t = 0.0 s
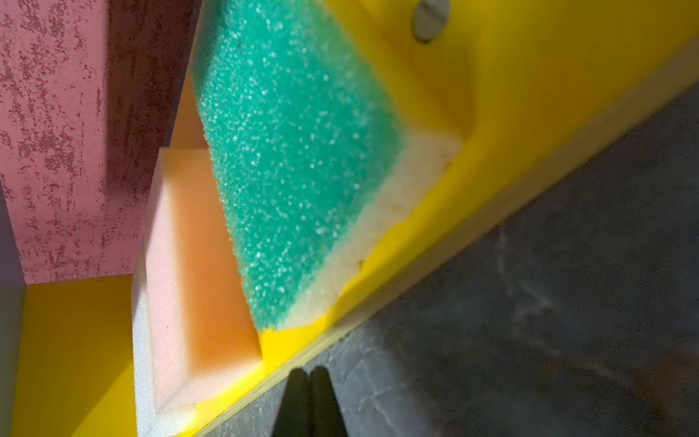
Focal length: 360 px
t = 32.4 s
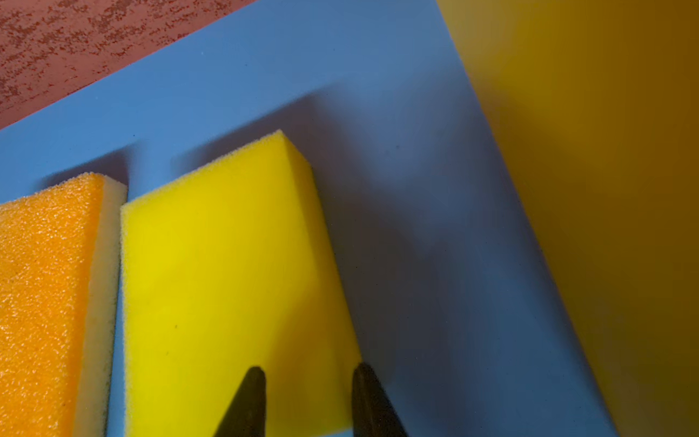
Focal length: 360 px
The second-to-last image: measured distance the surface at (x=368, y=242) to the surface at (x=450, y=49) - 0.040 metres
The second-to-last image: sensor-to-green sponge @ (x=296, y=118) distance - 0.079 metres
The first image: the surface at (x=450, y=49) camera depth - 0.070 metres
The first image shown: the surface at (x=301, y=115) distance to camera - 0.078 metres
